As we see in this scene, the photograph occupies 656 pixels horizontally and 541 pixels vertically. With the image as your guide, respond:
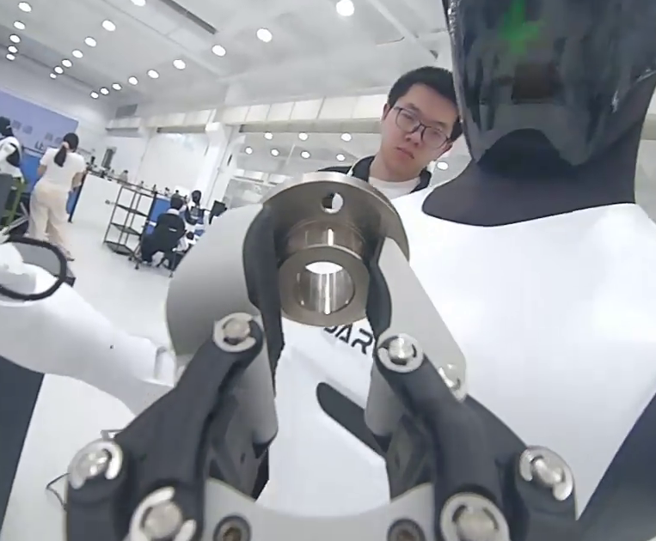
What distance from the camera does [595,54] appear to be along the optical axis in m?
0.265

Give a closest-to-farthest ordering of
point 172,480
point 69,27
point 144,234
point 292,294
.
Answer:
1. point 172,480
2. point 292,294
3. point 144,234
4. point 69,27

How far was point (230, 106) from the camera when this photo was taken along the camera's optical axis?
25.159 feet

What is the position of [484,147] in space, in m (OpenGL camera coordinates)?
(0.130, 0.102, -0.337)

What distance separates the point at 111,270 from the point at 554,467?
18.334ft

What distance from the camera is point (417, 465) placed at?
8.0cm

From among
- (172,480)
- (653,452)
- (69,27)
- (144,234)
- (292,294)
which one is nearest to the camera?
(172,480)

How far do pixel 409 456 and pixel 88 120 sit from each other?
8735 millimetres

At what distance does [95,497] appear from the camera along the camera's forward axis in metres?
0.066

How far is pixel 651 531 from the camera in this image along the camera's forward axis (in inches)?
8.76

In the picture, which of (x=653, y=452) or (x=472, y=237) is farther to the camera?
(x=472, y=237)

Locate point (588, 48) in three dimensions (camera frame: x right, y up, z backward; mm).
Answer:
(175, 149, -264)

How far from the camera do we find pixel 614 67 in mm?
266

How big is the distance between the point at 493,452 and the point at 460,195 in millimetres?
272

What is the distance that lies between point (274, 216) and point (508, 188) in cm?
24.7

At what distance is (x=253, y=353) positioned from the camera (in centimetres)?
8.7

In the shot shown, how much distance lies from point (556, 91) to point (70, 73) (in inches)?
352.57

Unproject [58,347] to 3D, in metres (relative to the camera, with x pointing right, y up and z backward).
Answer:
(-0.314, -0.090, -0.465)

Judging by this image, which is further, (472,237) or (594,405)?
(472,237)

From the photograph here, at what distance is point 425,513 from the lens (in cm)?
6.5

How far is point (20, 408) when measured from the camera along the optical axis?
1.061m

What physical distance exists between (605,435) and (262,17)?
7103mm

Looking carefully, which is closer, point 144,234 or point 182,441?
point 182,441
